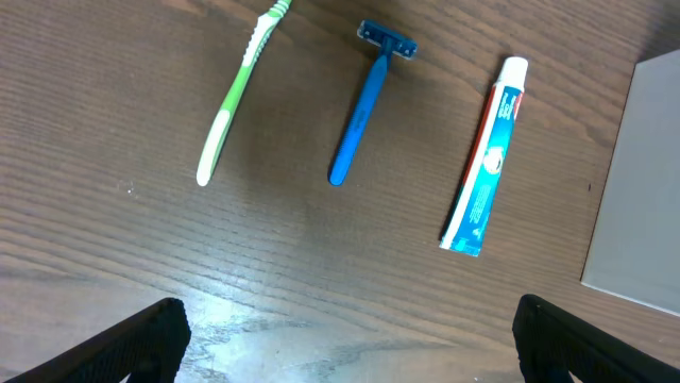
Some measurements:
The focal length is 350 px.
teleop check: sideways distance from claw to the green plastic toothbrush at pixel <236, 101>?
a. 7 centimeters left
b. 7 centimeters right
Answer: a.
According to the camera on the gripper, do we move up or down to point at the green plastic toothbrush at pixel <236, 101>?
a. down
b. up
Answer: b.
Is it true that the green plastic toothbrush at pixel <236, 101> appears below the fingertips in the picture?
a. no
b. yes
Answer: a.
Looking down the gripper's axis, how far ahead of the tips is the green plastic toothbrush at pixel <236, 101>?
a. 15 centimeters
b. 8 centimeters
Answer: a.
